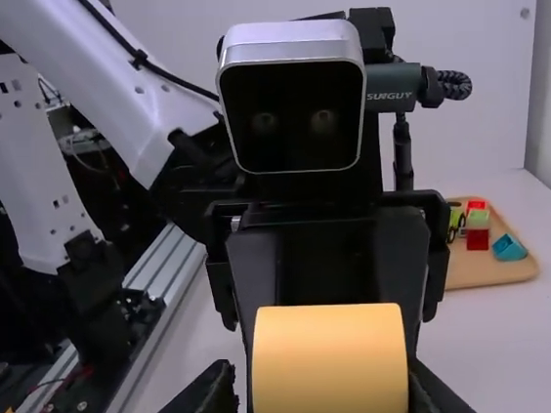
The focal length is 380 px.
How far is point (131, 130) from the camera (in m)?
0.247
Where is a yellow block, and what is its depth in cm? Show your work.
Position in the image: (330, 366)
Edge pixels: (252, 386), (407, 386)
Size in the image = 407 - 252 = 155 px
Actual size ≈ 3.2 cm
Distance = focal length × actual size / size in the image = 380 × 3.2 / 155 = 7.8 cm
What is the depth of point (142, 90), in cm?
24.7
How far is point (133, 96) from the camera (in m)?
0.242
